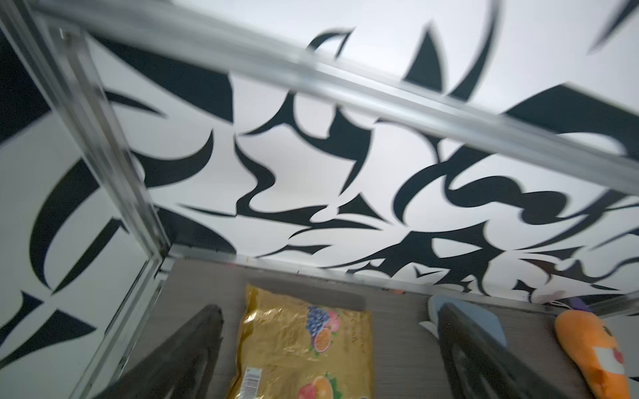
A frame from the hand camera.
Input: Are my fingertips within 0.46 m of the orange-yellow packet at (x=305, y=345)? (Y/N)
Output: Y
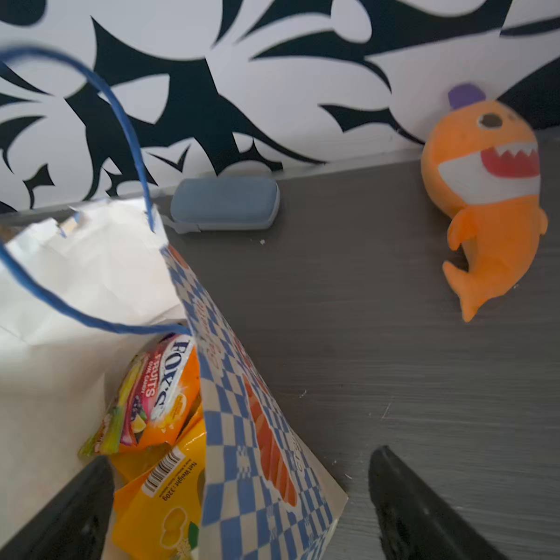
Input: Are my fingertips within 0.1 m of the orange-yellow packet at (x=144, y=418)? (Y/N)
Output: N
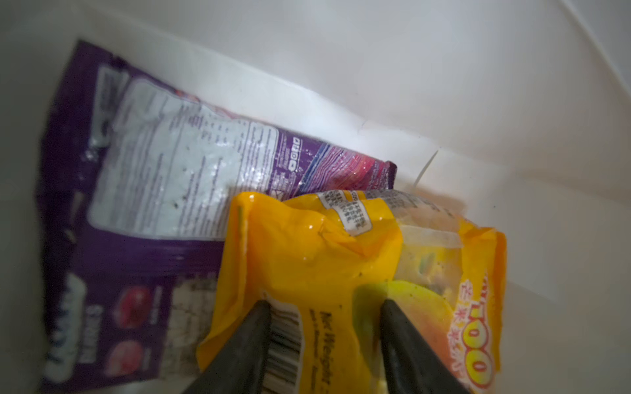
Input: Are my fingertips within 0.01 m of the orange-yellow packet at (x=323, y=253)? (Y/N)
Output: N
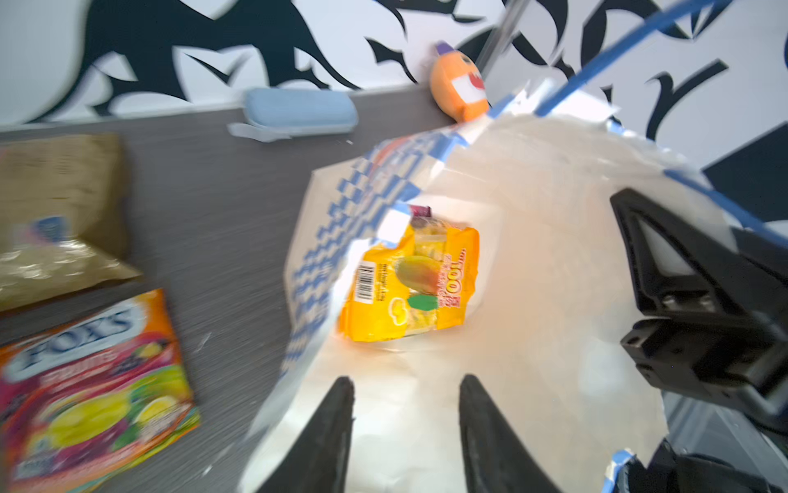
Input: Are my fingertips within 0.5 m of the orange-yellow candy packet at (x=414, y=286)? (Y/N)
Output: Y
